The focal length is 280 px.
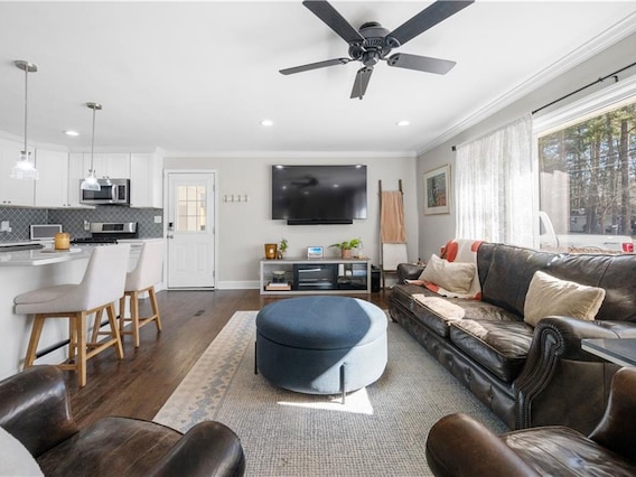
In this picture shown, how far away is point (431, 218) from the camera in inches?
182

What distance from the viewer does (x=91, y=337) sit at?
2485 mm

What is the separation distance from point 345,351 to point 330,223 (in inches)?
133

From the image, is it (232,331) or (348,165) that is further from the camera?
(348,165)

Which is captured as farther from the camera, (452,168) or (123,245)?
(452,168)

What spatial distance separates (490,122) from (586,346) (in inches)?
113

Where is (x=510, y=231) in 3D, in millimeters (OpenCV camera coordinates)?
(1914, -73, 2871)

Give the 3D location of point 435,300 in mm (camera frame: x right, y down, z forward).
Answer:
(985, 526, 2411)

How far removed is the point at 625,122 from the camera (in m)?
2.09

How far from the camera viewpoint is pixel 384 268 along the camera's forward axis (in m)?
4.89

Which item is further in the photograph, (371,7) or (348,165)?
(348,165)

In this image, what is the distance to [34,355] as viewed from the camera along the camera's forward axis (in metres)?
1.88

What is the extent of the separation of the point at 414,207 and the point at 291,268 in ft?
8.08

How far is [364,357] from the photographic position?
1785 mm

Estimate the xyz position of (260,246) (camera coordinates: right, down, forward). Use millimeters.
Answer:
(-1030, 149, 4956)

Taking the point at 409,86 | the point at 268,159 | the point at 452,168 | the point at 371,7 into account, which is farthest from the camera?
the point at 268,159

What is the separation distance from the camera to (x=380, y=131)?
398cm

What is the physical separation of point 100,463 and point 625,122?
3.43 m

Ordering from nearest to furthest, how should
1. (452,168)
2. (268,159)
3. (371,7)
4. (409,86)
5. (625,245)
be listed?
(371,7) → (625,245) → (409,86) → (452,168) → (268,159)

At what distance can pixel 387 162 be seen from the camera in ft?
16.7

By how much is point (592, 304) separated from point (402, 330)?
162 cm

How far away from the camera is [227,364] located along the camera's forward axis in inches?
88.0

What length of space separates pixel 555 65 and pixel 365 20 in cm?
169
